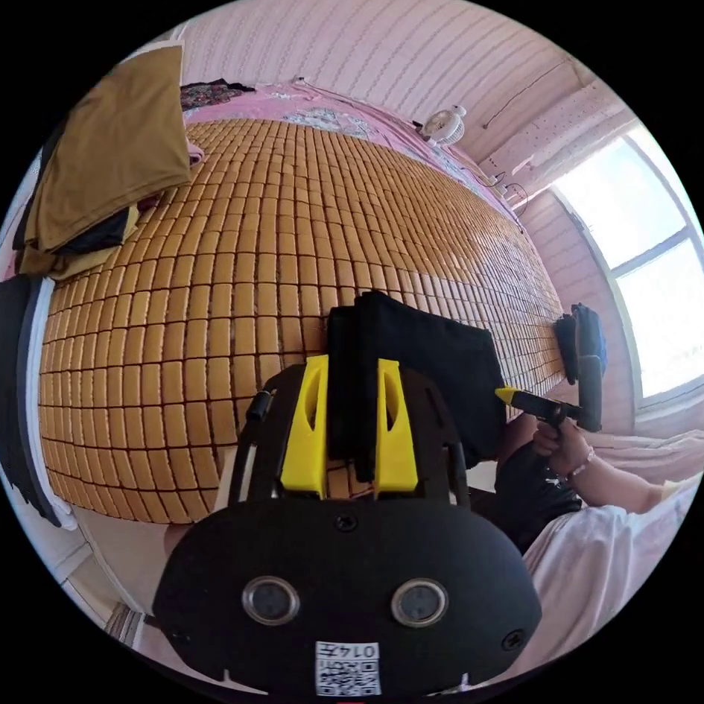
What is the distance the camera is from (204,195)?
0.702 feet

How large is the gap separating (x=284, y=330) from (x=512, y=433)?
1.900 ft

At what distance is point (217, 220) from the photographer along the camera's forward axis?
0.213 metres

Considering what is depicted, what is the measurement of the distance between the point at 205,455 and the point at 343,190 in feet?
1.457

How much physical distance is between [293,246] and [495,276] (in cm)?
50.1

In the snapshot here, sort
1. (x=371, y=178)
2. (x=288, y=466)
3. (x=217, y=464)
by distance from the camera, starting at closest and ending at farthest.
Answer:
(x=288, y=466) → (x=217, y=464) → (x=371, y=178)

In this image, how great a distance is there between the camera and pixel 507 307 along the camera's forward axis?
43.6 centimetres

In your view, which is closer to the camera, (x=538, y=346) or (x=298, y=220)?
(x=298, y=220)

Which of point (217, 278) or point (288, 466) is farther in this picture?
point (217, 278)

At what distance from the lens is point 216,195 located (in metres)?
0.222

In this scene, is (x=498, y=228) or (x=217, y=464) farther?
(x=498, y=228)

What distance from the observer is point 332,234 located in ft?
0.904

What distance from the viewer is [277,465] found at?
2.48 inches

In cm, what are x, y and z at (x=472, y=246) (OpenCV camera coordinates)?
(31.3, -27.5, 45.6)

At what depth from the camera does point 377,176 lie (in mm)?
391

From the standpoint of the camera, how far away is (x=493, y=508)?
297mm

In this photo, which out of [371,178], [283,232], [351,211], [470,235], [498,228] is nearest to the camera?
[283,232]

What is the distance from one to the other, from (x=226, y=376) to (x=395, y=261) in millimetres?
282

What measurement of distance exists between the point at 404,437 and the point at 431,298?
29.1cm

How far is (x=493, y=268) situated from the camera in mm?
467

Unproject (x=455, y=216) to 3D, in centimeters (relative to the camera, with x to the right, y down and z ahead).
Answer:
(28.9, -38.2, 47.9)

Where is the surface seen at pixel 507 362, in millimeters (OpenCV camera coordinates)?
(325, 20, 368)

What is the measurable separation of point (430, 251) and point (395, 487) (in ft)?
1.352
